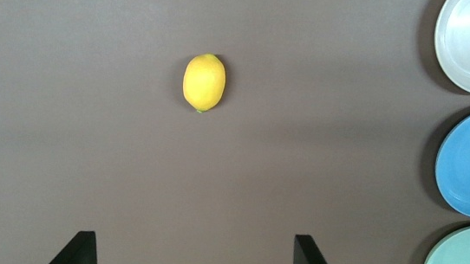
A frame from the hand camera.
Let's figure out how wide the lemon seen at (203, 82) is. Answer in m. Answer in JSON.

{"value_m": 0.063}

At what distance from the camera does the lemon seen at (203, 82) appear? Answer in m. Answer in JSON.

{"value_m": 0.486}

